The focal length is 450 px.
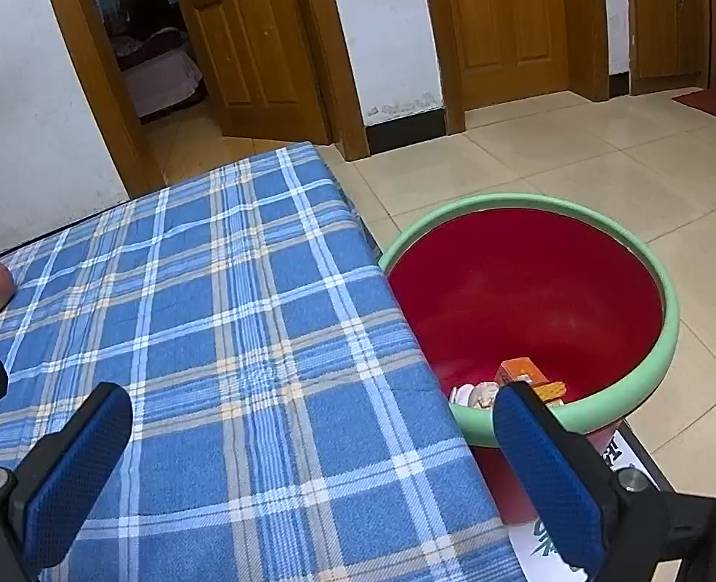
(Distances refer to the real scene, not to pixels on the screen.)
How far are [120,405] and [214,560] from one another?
5.08 inches

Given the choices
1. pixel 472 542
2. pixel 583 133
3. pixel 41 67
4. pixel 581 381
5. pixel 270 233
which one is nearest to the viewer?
pixel 472 542

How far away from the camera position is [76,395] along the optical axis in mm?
272

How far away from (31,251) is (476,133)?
1699 mm

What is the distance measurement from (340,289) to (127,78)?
3385mm

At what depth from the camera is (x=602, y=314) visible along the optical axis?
38.2 cm

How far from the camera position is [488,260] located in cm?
42.5

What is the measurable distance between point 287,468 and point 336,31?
1.568 meters

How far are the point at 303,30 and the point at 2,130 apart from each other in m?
1.282

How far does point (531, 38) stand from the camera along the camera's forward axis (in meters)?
1.808

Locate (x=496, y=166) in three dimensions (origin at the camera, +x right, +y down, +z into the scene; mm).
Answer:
(509, -439, 1519)

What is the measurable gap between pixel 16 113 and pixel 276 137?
49.17 inches

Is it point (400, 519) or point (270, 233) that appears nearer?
point (400, 519)

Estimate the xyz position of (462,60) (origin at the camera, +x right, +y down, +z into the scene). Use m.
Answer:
(0.500, -1.030, 1.799)

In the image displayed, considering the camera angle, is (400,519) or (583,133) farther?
(583,133)

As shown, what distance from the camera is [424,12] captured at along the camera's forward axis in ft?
4.760

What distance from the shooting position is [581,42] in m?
1.781

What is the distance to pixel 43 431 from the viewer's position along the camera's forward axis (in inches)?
9.80

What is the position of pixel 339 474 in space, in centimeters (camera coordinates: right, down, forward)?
(-0.7, 9.1, 20.9)

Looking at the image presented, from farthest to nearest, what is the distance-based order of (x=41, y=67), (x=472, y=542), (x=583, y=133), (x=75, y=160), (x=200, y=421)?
(x=583, y=133) → (x=75, y=160) → (x=41, y=67) → (x=200, y=421) → (x=472, y=542)

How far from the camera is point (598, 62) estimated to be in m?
1.763

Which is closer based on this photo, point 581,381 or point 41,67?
point 581,381

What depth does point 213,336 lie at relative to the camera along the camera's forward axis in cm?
29.9
